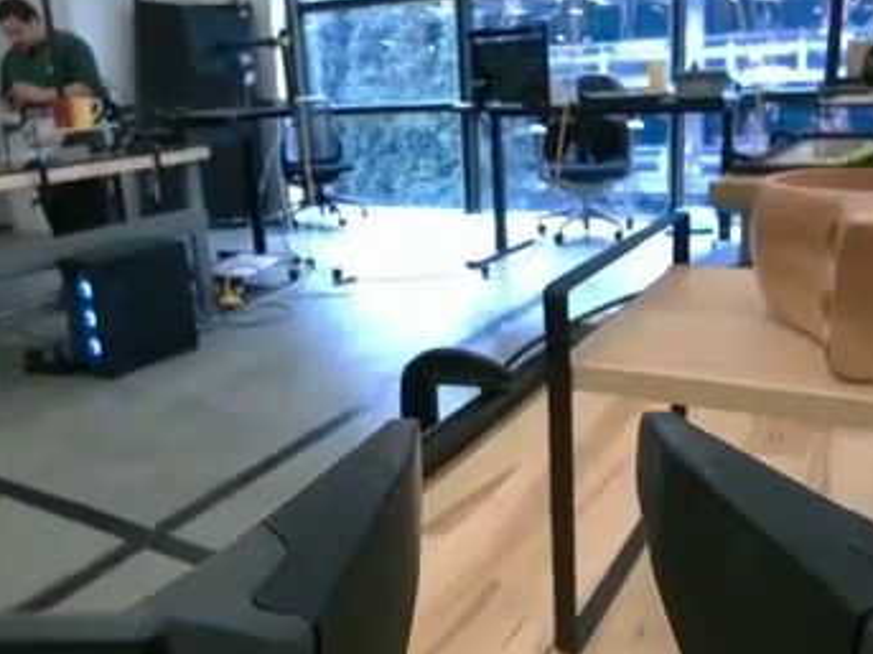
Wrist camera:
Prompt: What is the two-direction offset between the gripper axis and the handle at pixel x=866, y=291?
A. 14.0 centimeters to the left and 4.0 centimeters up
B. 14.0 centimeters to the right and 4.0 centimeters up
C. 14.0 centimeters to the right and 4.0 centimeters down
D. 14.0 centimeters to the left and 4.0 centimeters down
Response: C

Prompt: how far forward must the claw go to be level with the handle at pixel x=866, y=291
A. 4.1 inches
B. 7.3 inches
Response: B

